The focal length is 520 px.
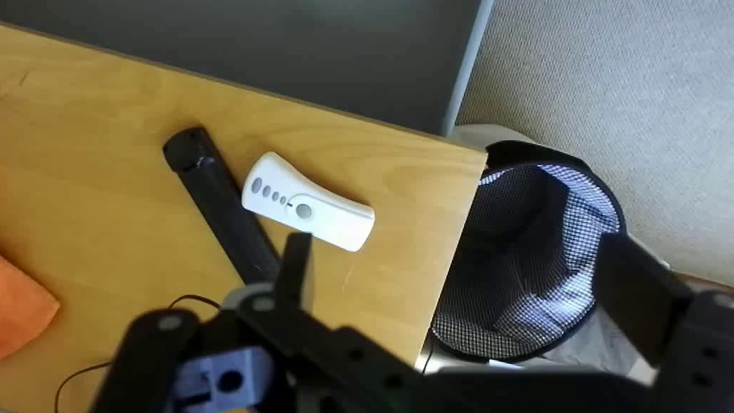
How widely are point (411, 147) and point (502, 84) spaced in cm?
81.7

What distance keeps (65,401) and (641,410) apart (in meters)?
0.749

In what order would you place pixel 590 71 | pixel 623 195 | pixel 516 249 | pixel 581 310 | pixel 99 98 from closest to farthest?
pixel 99 98, pixel 581 310, pixel 516 249, pixel 590 71, pixel 623 195

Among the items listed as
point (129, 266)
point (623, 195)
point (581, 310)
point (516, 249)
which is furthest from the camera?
point (623, 195)

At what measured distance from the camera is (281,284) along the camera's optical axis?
12.5 centimetres

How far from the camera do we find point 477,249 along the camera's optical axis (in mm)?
1151

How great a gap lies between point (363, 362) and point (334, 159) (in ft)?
1.431

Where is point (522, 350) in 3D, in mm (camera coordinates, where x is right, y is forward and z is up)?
(310, 1055, -287)

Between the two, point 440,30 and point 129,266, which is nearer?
point 129,266

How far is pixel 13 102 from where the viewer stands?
1.710ft

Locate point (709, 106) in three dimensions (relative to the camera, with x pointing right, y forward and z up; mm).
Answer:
(787, 1222, 230)

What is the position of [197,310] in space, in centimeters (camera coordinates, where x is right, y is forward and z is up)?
(-19.4, 59.3, -11.9)

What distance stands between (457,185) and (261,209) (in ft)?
0.638

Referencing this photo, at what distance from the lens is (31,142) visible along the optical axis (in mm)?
535

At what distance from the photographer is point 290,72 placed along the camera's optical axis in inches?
28.83

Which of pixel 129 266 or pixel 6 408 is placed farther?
pixel 6 408

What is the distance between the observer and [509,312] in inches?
41.77

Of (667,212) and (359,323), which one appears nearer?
(359,323)

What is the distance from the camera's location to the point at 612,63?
3.964 ft

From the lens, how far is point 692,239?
1.334m

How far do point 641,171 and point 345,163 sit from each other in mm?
1033

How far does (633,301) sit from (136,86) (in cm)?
49.4

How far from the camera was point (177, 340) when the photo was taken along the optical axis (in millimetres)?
100
